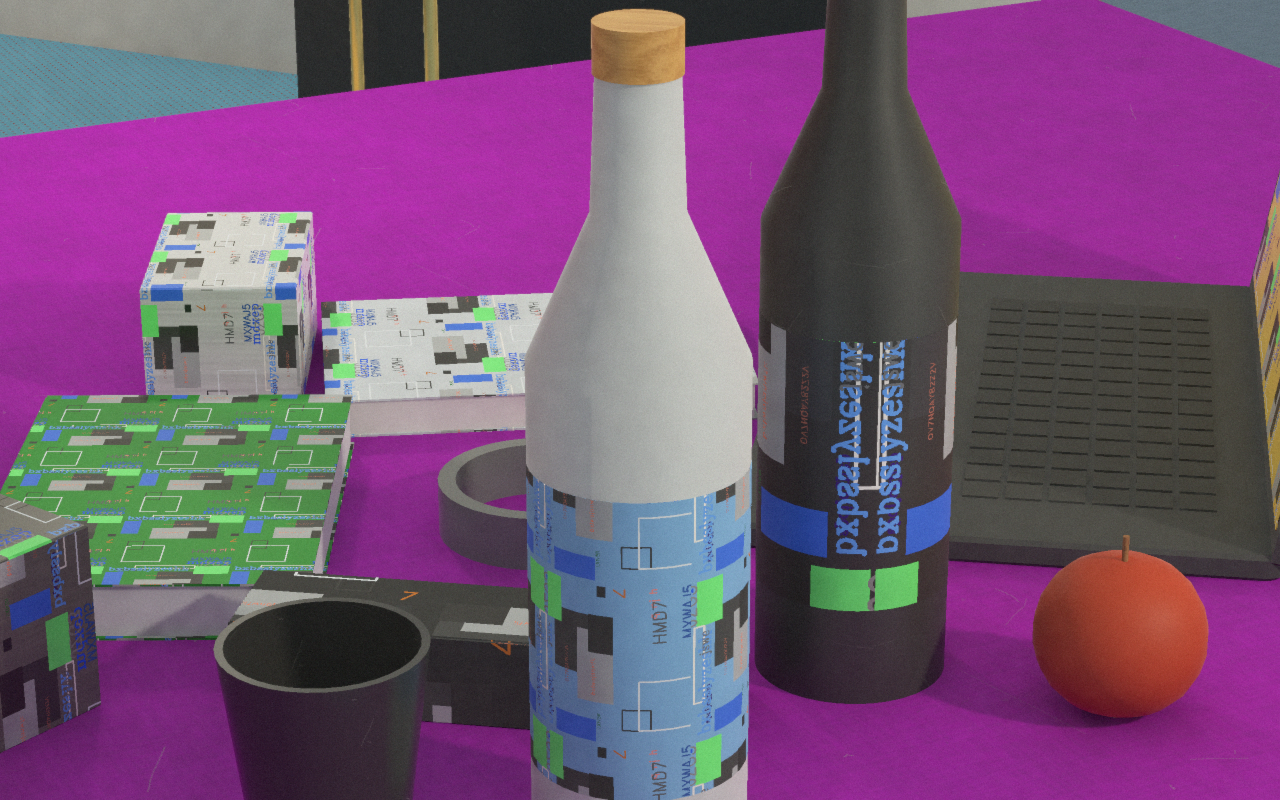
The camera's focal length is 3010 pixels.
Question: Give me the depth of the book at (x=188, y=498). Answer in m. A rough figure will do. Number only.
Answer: 1.3

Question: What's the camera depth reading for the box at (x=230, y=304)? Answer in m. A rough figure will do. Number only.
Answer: 1.4

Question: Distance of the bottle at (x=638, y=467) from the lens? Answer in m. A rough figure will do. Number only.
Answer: 1.0

